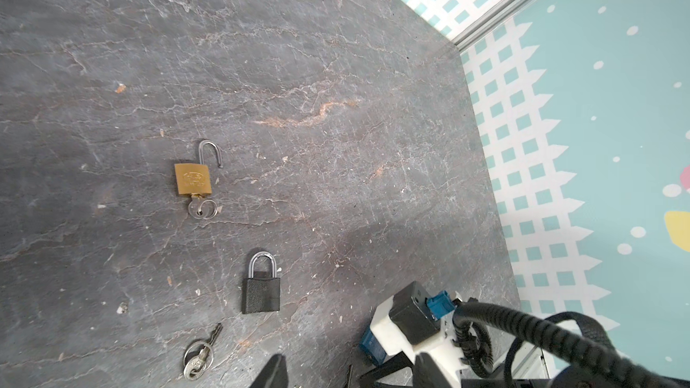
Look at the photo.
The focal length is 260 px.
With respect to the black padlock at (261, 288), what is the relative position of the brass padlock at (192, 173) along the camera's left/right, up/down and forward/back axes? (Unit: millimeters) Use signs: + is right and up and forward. (-52, 92, -15)
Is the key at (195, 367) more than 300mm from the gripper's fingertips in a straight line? Nope.
